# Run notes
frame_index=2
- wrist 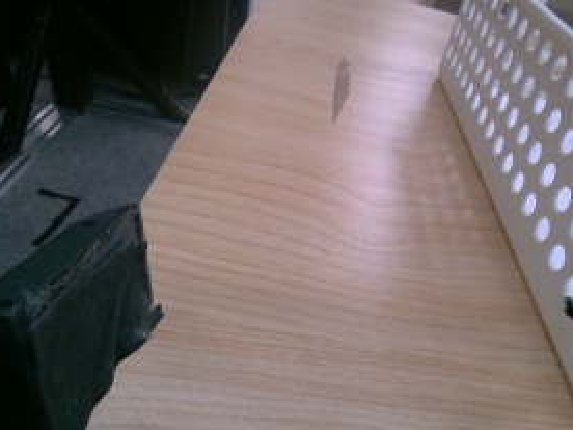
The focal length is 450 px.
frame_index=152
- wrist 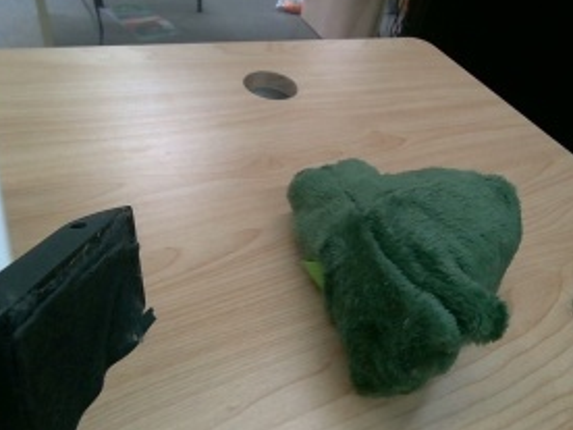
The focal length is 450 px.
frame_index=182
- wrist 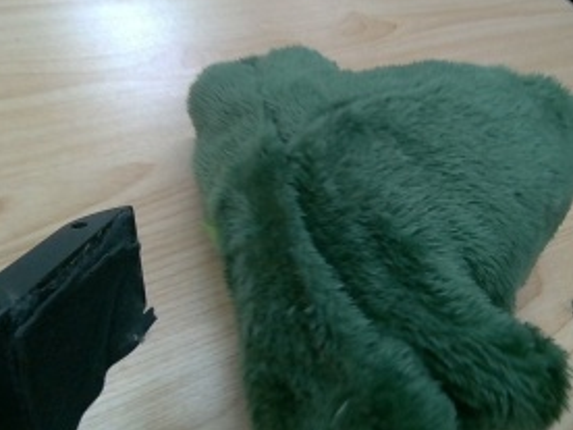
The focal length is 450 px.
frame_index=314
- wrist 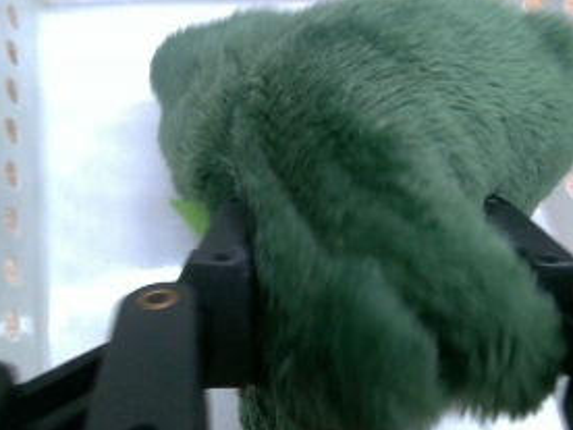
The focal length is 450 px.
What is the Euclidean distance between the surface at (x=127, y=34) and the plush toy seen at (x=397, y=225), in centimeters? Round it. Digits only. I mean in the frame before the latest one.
19
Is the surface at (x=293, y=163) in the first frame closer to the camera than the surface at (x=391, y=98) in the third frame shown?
No
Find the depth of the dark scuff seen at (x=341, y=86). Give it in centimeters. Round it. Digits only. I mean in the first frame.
28
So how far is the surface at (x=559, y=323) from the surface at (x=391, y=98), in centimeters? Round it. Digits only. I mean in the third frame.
12
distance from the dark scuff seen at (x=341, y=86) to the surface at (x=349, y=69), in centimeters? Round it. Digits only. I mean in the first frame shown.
3
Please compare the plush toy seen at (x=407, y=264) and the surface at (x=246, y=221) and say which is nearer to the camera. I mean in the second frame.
plush toy seen at (x=407, y=264)
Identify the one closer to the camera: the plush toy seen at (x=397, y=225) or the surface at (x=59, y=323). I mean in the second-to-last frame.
surface at (x=59, y=323)
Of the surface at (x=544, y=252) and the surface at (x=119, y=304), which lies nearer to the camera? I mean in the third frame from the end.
surface at (x=119, y=304)
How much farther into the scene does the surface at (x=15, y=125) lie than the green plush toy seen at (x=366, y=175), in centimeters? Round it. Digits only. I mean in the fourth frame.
7
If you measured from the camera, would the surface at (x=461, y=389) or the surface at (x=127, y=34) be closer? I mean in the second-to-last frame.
surface at (x=461, y=389)
